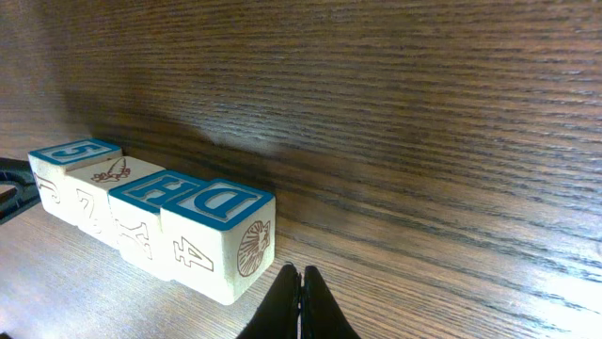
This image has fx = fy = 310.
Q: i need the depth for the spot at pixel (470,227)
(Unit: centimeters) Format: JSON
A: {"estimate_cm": 8.6}
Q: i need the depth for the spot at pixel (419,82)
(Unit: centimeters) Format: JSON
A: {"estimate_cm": 8.2}
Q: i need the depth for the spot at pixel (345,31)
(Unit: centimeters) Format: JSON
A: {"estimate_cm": 8.7}
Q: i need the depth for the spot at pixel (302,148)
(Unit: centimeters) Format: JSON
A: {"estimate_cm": 10.5}
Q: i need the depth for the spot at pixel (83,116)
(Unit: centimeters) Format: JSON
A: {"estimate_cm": 16.6}
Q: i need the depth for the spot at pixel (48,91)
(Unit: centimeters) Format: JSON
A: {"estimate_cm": 17.7}
